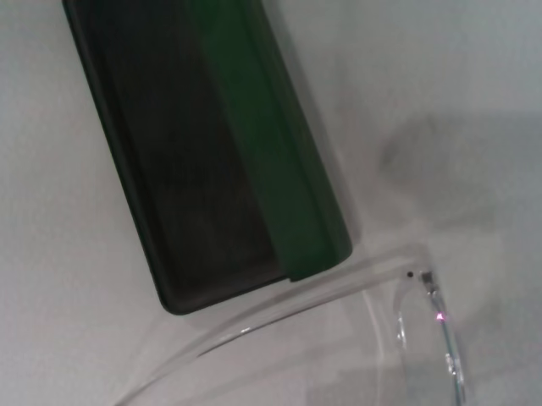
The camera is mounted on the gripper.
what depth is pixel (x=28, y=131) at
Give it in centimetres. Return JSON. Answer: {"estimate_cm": 23.0}
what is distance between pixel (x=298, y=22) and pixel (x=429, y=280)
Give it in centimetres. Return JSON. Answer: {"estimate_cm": 13.0}
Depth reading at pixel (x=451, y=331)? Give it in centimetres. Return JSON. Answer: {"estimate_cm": 22.3}
